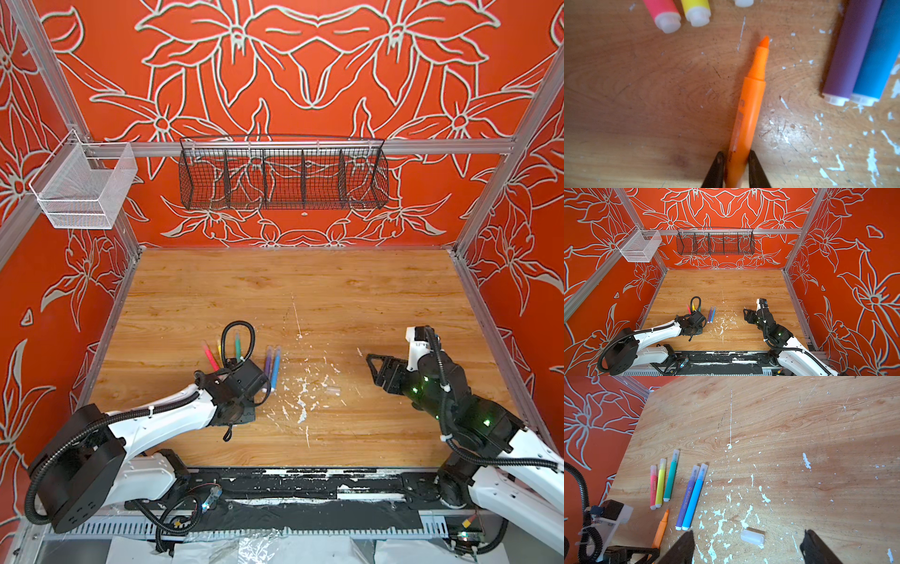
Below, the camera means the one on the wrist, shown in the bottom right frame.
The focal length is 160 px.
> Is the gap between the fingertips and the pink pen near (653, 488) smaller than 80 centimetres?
Yep.
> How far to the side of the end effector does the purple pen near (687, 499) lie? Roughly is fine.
Left 13 centimetres.
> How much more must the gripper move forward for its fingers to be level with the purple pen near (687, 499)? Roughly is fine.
21 centimetres.
